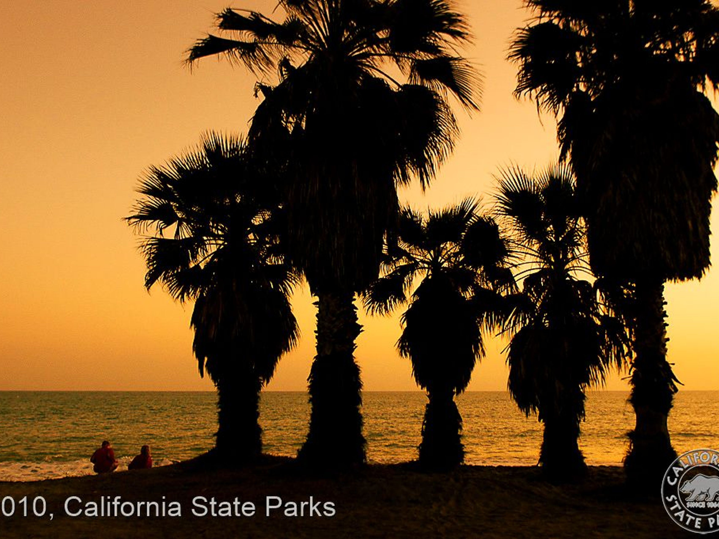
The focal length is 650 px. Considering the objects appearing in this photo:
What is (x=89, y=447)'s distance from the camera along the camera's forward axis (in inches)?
2044

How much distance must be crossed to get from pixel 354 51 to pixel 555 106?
517cm

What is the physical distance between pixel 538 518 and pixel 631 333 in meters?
5.99

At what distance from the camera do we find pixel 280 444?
54.8m

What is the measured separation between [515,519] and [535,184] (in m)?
9.87

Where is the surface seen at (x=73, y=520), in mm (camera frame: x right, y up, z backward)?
(-5465, -4804, -12245)

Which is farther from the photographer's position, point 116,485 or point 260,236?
point 260,236

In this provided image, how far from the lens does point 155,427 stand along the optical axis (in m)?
74.4

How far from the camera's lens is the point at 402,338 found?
2071 centimetres

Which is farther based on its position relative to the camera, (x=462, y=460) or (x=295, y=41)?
(x=462, y=460)

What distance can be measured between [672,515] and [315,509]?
678 centimetres

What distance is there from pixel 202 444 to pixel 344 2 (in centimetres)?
4585

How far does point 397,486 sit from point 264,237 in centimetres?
818

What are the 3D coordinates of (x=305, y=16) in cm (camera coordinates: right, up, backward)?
(-134, 632, -1613)

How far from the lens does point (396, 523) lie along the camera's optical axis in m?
12.2

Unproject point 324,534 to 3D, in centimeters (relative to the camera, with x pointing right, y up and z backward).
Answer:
(-61, -465, -1133)

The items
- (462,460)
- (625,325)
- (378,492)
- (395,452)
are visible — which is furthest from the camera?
(395,452)

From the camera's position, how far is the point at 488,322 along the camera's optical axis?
19.3 m

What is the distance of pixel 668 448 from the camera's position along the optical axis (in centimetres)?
1409

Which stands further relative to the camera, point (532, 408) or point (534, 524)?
point (532, 408)

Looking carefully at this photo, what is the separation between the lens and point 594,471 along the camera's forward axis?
18879 millimetres

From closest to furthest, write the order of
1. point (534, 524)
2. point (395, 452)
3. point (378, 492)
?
point (534, 524), point (378, 492), point (395, 452)

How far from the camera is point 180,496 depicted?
1423 centimetres
